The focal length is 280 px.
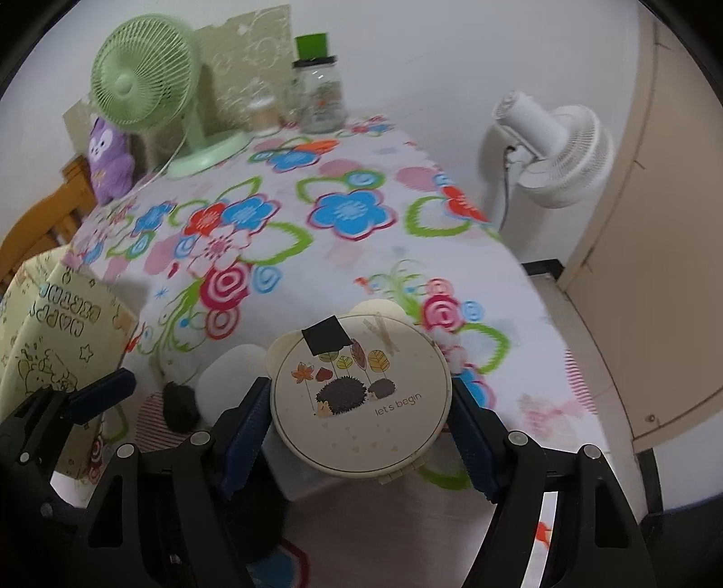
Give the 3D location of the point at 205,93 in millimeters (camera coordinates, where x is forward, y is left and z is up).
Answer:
(379, 318, 447)

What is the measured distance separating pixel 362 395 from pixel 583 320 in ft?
4.369

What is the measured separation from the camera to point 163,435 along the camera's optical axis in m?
0.134

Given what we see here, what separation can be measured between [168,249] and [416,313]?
0.259 metres

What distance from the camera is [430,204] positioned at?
25.3 centimetres

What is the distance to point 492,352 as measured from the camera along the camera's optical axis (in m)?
0.159

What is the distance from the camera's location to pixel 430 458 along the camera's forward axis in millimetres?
126

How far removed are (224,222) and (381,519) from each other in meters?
0.291

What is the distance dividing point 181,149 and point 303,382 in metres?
0.549

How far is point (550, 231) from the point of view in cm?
89.0

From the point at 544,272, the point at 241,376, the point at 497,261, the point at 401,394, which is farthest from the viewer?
the point at 544,272

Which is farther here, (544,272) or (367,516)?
(544,272)

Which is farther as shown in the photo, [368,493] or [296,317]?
[296,317]

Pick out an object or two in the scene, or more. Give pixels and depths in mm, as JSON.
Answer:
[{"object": "round tin", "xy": [362, 396], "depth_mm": 103}]

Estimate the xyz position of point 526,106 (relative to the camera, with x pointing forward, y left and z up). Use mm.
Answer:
(361, -327, 398)

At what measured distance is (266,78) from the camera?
0.394 metres

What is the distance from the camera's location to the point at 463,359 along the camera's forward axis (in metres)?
0.158

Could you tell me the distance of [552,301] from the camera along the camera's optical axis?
1040mm
